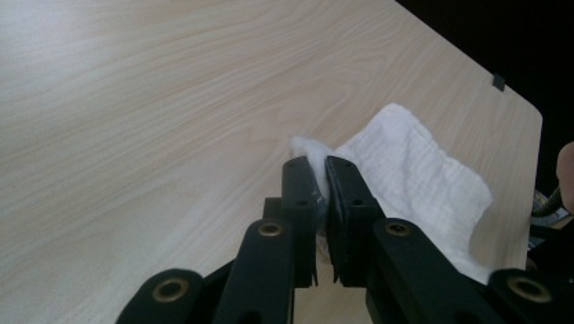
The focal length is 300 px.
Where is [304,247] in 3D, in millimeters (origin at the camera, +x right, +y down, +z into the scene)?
(4, 21, 75)

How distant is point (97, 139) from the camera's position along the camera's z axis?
195mm

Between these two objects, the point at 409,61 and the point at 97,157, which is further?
the point at 409,61

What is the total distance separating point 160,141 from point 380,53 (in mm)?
313

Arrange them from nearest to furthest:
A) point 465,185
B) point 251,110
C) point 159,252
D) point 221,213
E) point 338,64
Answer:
point 159,252, point 221,213, point 251,110, point 465,185, point 338,64

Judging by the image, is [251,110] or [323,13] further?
[323,13]

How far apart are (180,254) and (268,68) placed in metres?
0.196

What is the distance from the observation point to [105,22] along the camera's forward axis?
0.255 m

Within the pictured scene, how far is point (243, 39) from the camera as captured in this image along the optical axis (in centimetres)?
31.0

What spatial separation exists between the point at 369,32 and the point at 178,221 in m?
0.371

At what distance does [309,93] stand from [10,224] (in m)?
0.242

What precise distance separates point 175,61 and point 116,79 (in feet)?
0.171

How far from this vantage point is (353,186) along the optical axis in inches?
3.33

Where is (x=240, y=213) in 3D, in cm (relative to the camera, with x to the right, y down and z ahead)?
(-3.1, 3.5, 20.3)

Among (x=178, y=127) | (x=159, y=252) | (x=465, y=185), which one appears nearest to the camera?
(x=159, y=252)

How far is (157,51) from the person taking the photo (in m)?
0.257

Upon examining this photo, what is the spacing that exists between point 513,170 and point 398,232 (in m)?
0.374

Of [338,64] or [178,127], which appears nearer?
[178,127]

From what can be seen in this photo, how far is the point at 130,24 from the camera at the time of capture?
0.265 m

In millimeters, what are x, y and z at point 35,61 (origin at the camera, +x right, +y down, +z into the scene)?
(-178, -71, 211)

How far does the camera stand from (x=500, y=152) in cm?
36.6

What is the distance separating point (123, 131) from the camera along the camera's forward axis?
0.205 meters

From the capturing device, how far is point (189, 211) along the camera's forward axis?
0.191 metres
